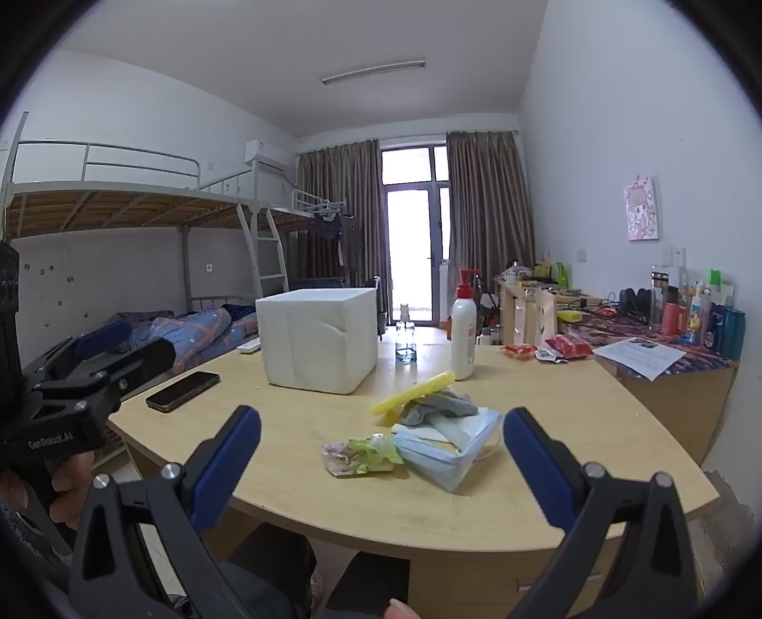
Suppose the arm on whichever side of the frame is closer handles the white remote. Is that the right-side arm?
No.
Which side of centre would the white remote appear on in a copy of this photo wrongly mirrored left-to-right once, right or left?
Right.
